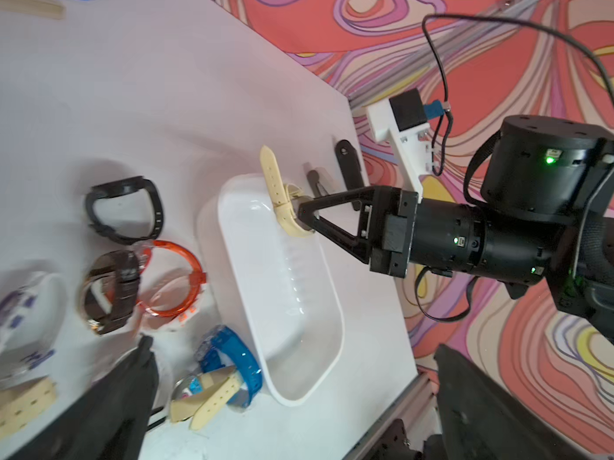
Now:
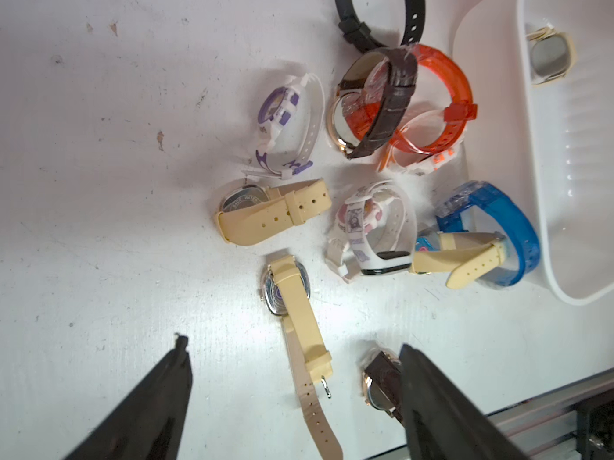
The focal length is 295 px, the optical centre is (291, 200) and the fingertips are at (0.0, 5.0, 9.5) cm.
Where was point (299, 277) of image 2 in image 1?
out of view
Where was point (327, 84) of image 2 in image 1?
[77, 273]
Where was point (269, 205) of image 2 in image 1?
out of view
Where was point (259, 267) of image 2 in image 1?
out of view
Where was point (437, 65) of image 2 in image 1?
[174, 248]
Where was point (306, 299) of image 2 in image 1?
out of view
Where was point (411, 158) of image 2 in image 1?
[160, 321]
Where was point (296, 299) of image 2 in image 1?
out of view
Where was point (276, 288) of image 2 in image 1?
out of view
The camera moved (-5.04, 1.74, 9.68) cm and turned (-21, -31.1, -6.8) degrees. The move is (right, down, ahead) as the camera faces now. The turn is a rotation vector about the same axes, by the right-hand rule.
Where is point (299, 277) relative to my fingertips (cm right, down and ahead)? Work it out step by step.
Same point in image 1: out of view, so can't triangulate
Estimated depth ~ 19.6 cm
Right of the camera ~ 0.5 cm
Down from the camera ~ 4.8 cm
From the fingertips = (right, down, depth) - fingertips = (0.5, 4.8, 19.6) - (0.0, 5.0, 9.5) = (0.5, -0.2, 10.1) cm
If I closed now, would that point be between the fingertips? no
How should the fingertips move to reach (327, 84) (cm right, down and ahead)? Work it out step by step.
Same point in image 1: (77, 273)
Lens distortion: small, but non-square pixels can throw off triangulation
Estimated depth ~ 21.6 cm
Right of the camera ~ 2.6 cm
Down from the camera ~ -8.0 cm
From the fingertips = (right, down, depth) - fingertips = (2.6, -8.0, 21.6) - (0.0, 5.0, 9.5) = (2.6, -13.0, 12.1) cm
If I closed now, would that point be between the fingertips? no
